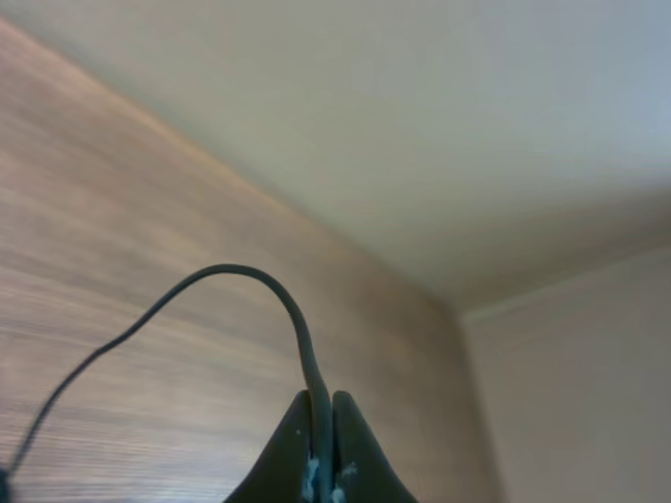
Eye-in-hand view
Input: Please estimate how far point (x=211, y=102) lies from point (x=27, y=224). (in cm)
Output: 24.5 cm
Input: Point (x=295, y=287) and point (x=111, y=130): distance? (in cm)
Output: 28.5 cm
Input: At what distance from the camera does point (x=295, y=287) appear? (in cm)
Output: 60.2 cm
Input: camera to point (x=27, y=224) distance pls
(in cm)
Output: 34.5 cm
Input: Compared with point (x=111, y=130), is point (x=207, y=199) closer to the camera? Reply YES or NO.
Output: NO
